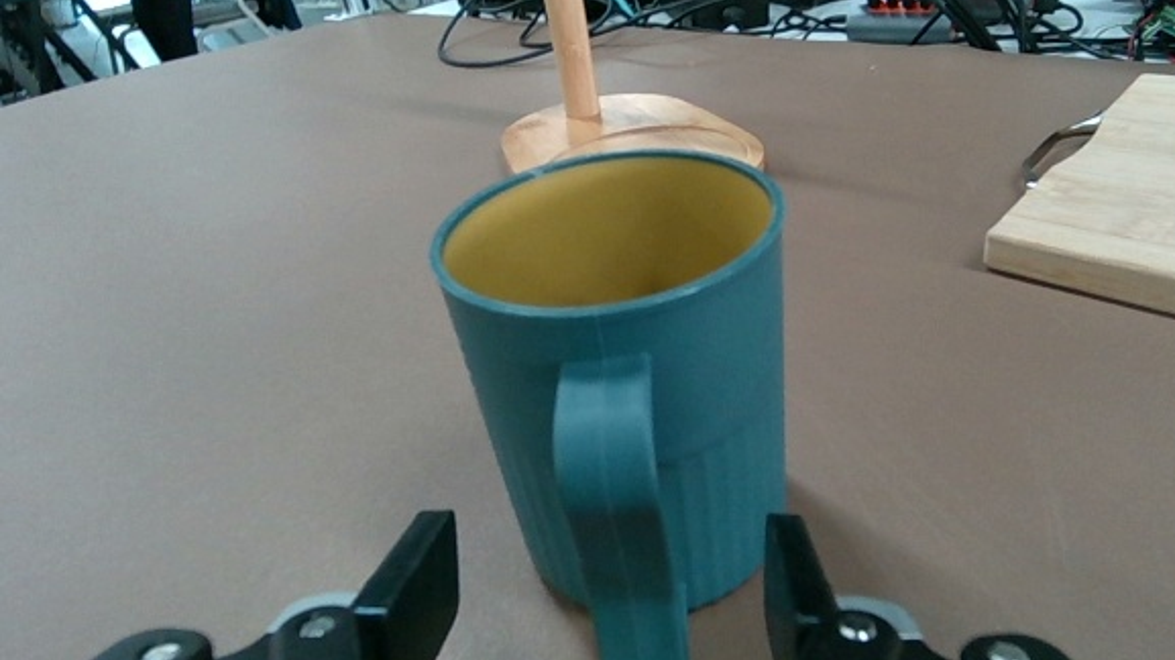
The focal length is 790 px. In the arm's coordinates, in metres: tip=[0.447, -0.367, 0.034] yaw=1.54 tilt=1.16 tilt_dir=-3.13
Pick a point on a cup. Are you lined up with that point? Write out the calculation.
Cup: pixel (613, 282)
Where the gripper would land if lowered vertically: (608, 578)
Offset right in the image ~ 0.000 m
Offset up in the image ~ 0.088 m
Image right, in the arm's axes = (cos(yaw), sin(yaw)) = (cos(1.54), sin(1.54)) = (0.031, 1.000)
Image up, in the arm's axes = (-sin(yaw), cos(yaw)) = (-1.000, 0.031)
Move = offset right * image right + offset up * image up = 0.000 * (0.031, 1.000) + 0.088 * (-1.000, 0.031) = (-0.088, 0.003) m
Target = tip + move = (0.447, -0.367) + (-0.088, 0.003) = (0.359, -0.364) m
Length of the move = sqrt((-0.088)**2 + 0.003**2) = 0.088 m
Lined up (within 0.02 m)? 0.088 >= 0.02, so no
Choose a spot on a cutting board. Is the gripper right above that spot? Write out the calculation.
Cutting board: pixel (1173, 214)
Where the gripper would land if lowered vertically: (608, 578)
Offset right in the image ~ 0.218 m
Offset up in the image ~ 0.173 m
Image right, in the arm's axes = (cos(yaw), sin(yaw)) = (cos(1.54), sin(1.54)) = (0.031, 1.000)
Image up, in the arm's axes = (-sin(yaw), cos(yaw)) = (-1.000, 0.031)
Move = offset right * image right + offset up * image up = 0.218 * (0.031, 1.000) + 0.173 * (-1.000, 0.031) = (-0.166, 0.223) m
Target = tip + move = (0.447, -0.367) + (-0.166, 0.223) = (0.281, -0.144) m
Length of the move = sqrt((-0.166)**2 + 0.223**2) = 0.278 m
Lined up (within 0.02 m)? 0.278 >= 0.02, so no
